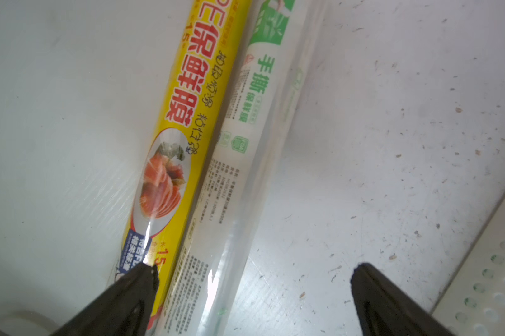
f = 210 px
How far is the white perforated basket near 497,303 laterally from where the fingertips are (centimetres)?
Around 19.8 centimetres right.
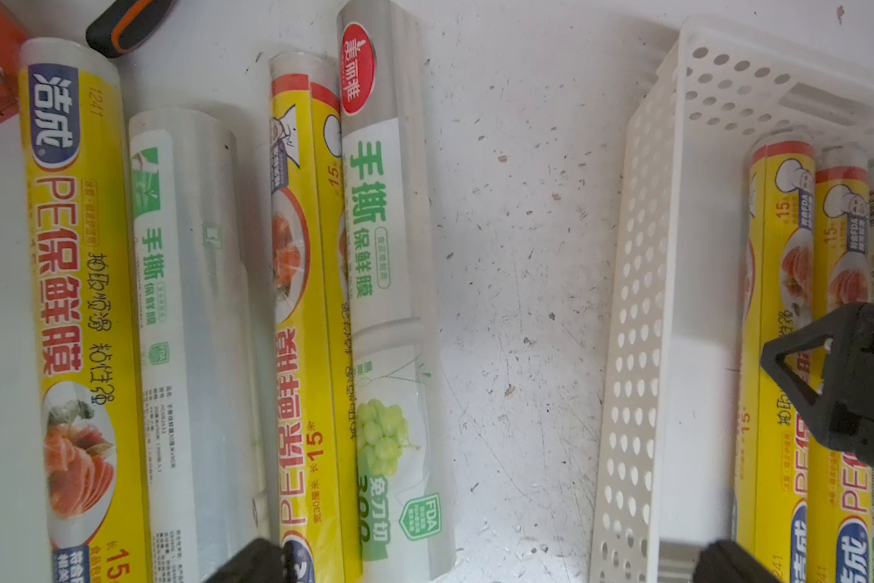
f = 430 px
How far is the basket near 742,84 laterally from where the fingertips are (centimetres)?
Around 16.3 centimetres right.
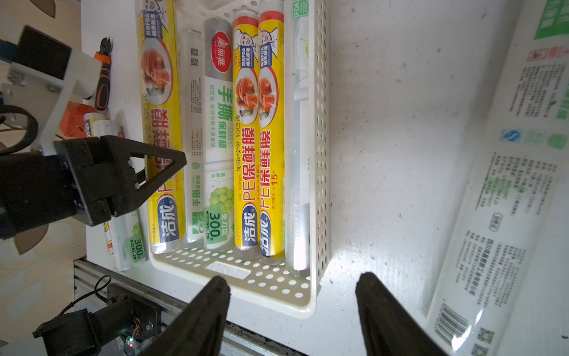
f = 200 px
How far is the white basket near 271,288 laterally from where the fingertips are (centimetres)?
Around 1.7 centimetres left.
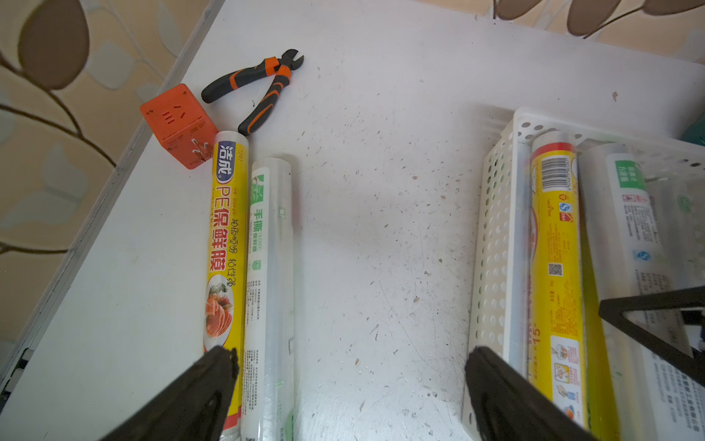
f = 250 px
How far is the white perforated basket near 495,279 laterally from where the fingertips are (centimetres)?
Around 14.7 centimetres right.
